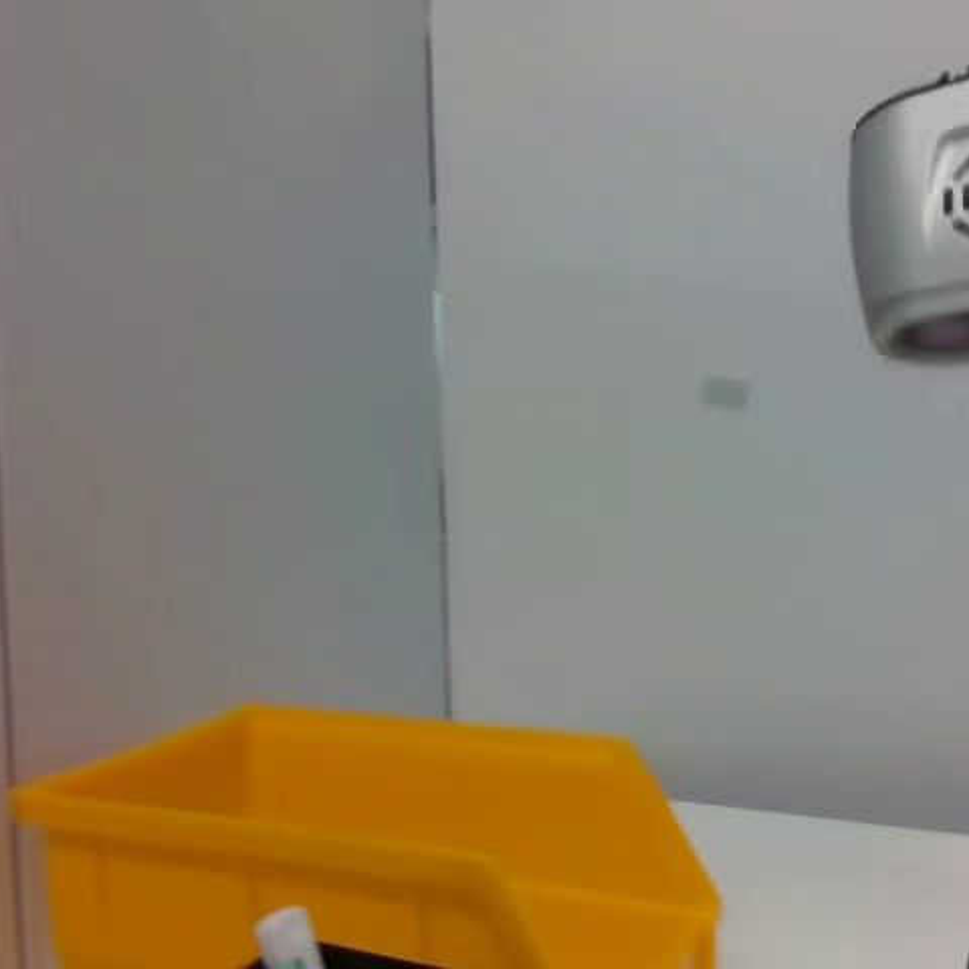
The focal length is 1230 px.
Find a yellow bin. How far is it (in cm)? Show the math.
Location: (588, 889)
Edge pixels: (47, 837), (683, 837)
Apparent size = 683 - 47 = 636 px
True size ≈ 23.5 cm
Distance = focal length * true size / apparent size = 1230 * 23.5 / 636 = 45.4 cm
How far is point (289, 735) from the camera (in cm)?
54.2
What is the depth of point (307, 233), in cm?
73.0
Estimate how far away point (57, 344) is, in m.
0.536
